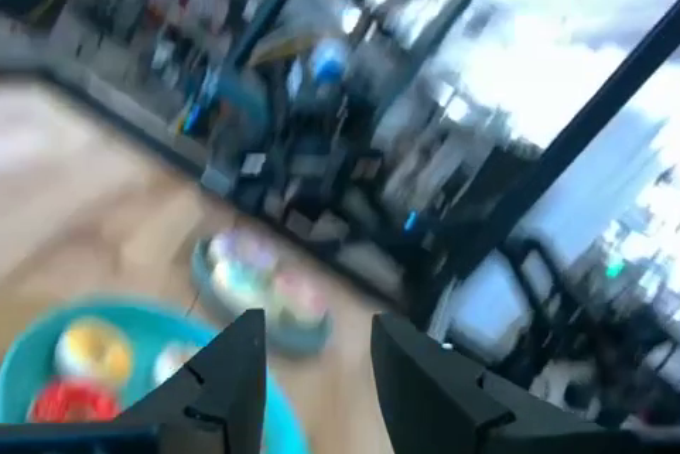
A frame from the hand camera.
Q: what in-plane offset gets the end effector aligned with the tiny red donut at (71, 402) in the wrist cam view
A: left by 4.6in, down by 3.6in
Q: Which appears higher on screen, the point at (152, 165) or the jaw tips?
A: the point at (152, 165)
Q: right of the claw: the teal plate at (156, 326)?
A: no
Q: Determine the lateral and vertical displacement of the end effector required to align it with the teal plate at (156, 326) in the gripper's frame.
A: left by 4.1in, down by 4.3in
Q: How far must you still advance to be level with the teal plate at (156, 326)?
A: 7.8in
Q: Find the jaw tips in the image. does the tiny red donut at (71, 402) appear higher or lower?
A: lower
